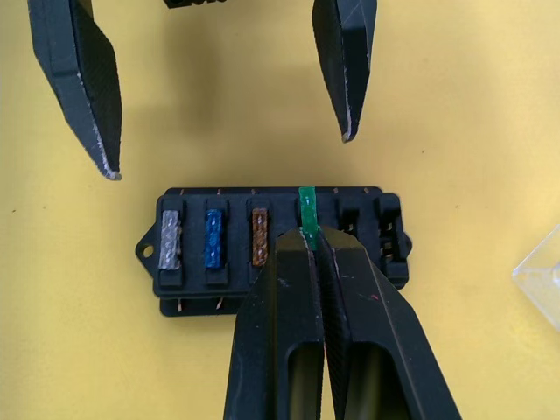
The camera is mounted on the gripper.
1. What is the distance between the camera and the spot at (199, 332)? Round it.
13 cm
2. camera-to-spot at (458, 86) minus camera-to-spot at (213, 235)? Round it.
6 cm
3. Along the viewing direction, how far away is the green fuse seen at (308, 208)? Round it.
10 cm
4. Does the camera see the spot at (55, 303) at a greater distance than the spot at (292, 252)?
yes
